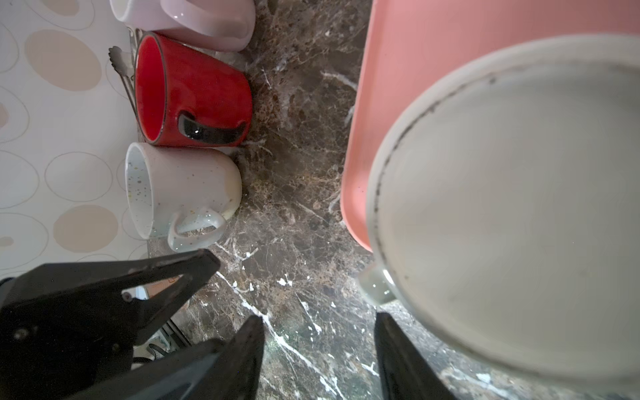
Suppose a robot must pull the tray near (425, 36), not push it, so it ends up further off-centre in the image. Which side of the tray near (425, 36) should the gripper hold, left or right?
right

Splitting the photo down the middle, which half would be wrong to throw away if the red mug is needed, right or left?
left

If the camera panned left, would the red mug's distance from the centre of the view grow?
no

